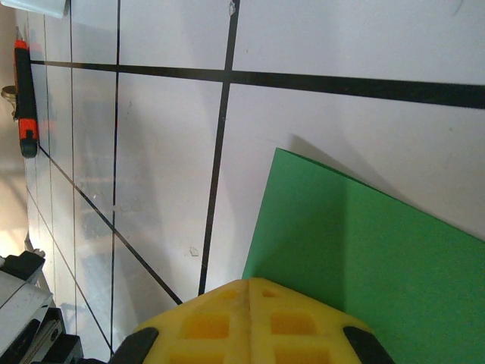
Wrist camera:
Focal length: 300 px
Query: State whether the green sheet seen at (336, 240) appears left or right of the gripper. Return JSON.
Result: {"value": "right"}
